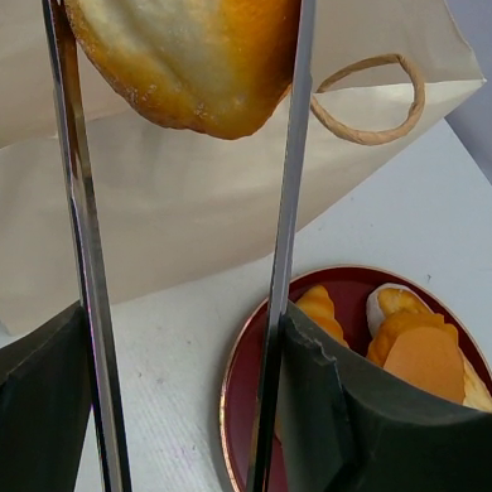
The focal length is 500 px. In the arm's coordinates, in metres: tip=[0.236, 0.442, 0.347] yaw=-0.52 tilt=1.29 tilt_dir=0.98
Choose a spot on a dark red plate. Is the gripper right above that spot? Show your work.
Dark red plate: pixel (348, 284)
Where the gripper would land: (114, 406)
Offset right in the image ~ 0.236 m
Offset up in the image ~ 0.131 m
Image right, in the arm's axes = (cos(yaw), sin(yaw)) = (cos(-0.52), sin(-0.52)) = (0.868, -0.497)
Image up, in the arm's axes = (-sin(yaw), cos(yaw)) = (0.497, 0.868)
Move = offset right * image right + offset up * image up = 0.236 * (0.868, -0.497) + 0.131 * (0.497, 0.868) = (0.270, -0.004) m
Target = tip + move = (0.236, 0.442) + (0.270, -0.004) = (0.506, 0.438) m
Distance to move = sqrt(0.270**2 + (-0.004)**2) = 0.270 m
Lined up (within 0.02 m)? 0.270 >= 0.02, so no
